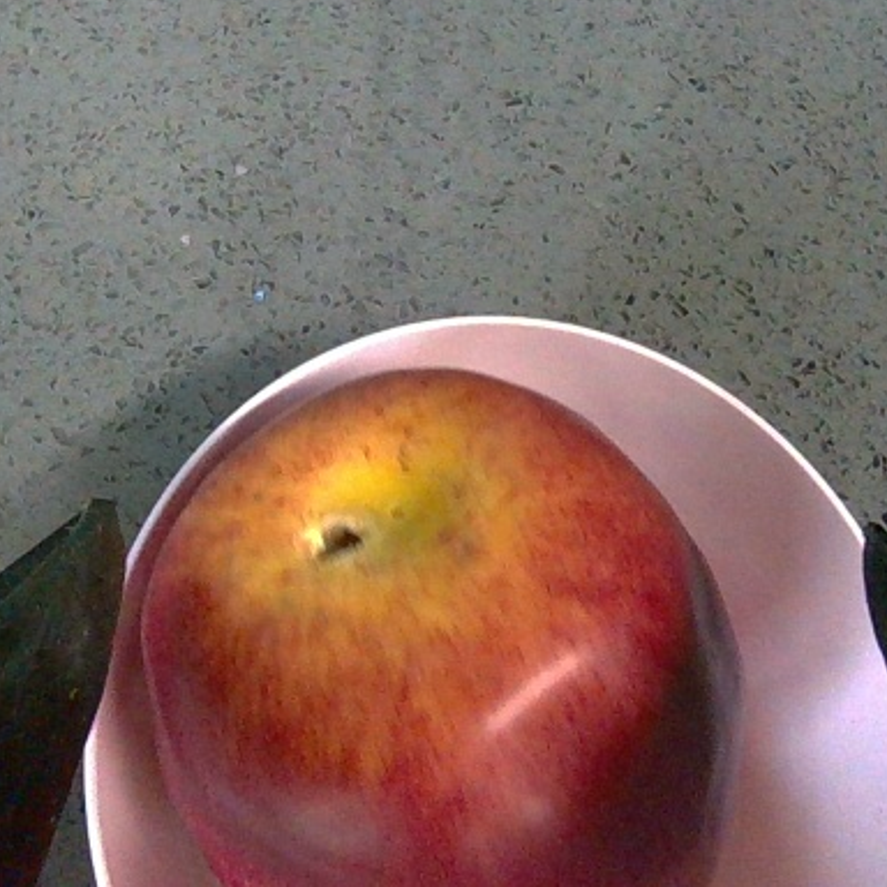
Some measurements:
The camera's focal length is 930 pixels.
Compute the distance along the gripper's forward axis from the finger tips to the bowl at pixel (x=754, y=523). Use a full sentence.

Depth-wise, along the approach, the bowl at pixel (x=754, y=523) lies in front of the fingers by 0.8 inches.

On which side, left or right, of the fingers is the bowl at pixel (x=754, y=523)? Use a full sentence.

The bowl at pixel (x=754, y=523) lies to the gripper's right.

